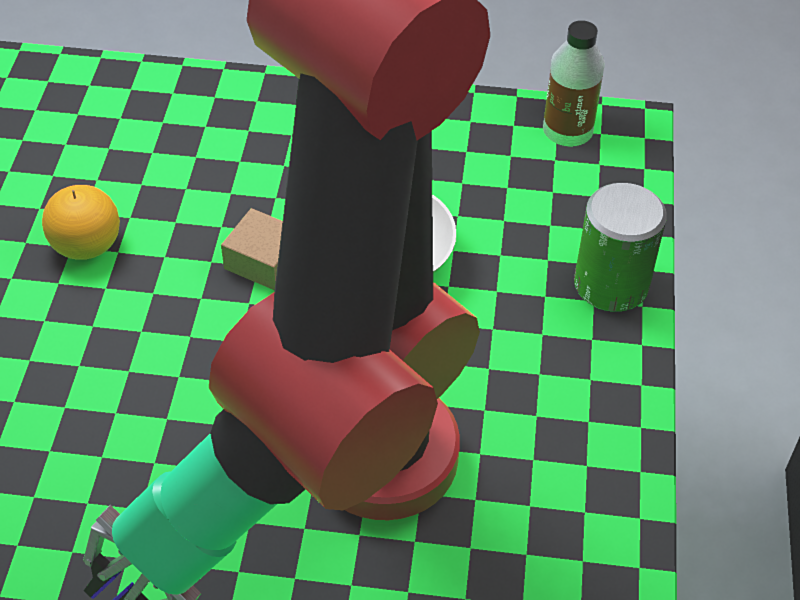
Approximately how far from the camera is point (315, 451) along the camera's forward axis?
2.610 feet

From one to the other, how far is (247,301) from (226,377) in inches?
18.64

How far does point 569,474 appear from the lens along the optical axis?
3.883ft

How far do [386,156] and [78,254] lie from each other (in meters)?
0.600

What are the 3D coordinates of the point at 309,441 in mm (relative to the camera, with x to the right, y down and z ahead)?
(-54, 84, 798)

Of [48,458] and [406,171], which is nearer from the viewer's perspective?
[406,171]

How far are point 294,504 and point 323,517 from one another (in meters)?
0.029

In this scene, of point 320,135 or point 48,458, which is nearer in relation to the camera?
point 320,135

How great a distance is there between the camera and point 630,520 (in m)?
1.155

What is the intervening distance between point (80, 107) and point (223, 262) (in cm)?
29.3

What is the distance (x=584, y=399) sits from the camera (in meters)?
1.235

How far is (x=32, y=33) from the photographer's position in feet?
8.718

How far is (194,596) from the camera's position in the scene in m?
0.955

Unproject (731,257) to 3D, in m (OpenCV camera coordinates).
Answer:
(0.571, -0.073, 2.306)

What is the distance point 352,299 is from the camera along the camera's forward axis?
80.3cm

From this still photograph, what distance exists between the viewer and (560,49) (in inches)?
54.32

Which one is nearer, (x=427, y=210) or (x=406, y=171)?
(x=406, y=171)
